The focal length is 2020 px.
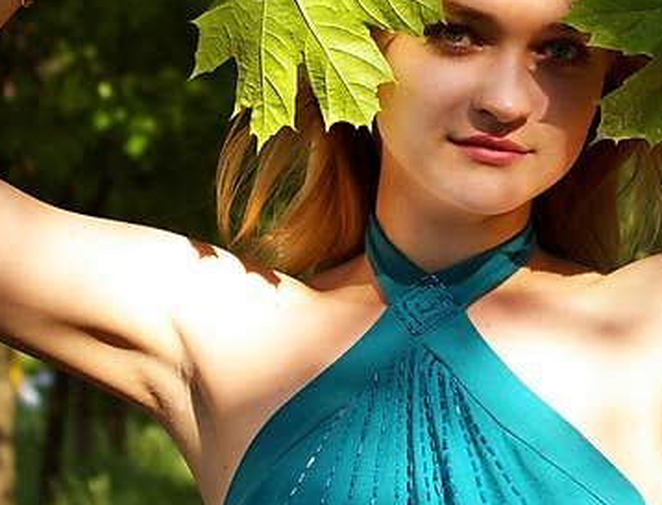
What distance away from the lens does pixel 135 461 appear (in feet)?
81.4

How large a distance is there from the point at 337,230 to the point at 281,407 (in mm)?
378

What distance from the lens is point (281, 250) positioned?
8.47ft

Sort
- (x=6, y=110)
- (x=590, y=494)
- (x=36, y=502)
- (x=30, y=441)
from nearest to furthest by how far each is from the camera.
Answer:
(x=590, y=494) < (x=6, y=110) < (x=36, y=502) < (x=30, y=441)

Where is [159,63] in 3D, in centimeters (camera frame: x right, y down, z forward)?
(-108, -119, 1285)

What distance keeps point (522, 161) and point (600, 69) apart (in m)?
0.16

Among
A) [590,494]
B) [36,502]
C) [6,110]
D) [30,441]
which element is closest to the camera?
[590,494]

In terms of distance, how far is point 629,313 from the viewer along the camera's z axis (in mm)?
2341

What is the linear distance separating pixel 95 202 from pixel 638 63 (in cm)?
1355

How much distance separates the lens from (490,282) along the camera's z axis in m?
2.39

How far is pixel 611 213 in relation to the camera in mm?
2611

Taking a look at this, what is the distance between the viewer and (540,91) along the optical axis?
7.74 feet

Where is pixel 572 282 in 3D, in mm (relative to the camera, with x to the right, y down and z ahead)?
(289, 36, 2423)

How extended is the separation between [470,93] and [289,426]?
1.43 feet

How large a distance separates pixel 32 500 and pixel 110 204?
4.98m

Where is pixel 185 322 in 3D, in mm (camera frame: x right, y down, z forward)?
(-170, 82, 2410)

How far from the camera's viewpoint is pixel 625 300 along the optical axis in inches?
92.9

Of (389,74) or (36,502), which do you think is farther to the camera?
(36,502)

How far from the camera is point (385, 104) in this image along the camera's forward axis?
7.98 ft

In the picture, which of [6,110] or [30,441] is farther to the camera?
[30,441]

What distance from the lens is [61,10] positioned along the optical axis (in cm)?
1168

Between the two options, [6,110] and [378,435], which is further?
[6,110]

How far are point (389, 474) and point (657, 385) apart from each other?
328 mm
